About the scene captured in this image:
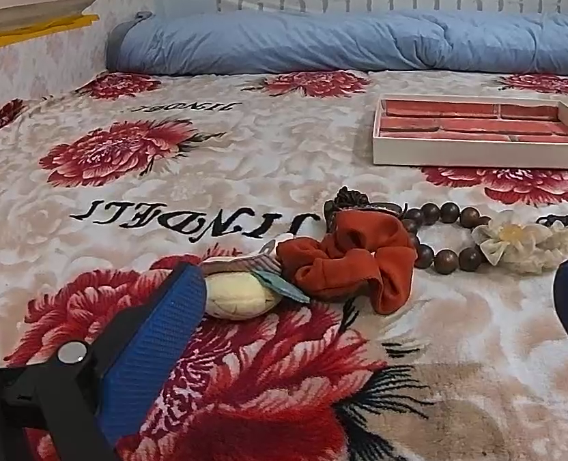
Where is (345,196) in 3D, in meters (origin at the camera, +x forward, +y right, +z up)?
(0.422, 0.062, 0.034)

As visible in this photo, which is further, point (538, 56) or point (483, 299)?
point (538, 56)

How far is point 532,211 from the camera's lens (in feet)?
1.215

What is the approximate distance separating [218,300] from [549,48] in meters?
1.078

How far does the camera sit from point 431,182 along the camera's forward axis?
17.83 inches

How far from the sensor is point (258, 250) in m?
0.364

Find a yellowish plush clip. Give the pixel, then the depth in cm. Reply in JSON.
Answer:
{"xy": [241, 296], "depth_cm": 26.4}

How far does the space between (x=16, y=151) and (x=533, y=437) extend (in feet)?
2.744

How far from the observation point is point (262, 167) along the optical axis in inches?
20.68

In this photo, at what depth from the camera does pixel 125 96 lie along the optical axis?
992mm

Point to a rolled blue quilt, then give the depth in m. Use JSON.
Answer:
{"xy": [418, 43], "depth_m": 0.965}

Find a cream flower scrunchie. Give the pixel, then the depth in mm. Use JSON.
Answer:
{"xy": [517, 245], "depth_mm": 286}

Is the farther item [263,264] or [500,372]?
[263,264]

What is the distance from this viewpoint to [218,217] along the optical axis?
42.2 centimetres

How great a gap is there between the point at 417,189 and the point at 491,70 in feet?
2.432

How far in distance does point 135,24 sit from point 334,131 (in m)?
0.924

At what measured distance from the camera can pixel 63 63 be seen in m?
0.988

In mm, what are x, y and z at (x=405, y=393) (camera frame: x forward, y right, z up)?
(213, 61, -92)

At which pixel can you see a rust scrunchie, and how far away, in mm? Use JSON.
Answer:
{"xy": [357, 258], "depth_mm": 277}

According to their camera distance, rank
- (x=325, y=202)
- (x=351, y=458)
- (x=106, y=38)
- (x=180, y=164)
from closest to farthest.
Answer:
(x=351, y=458) < (x=325, y=202) < (x=180, y=164) < (x=106, y=38)

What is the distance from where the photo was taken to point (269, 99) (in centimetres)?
82.2

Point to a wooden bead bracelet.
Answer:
(449, 234)
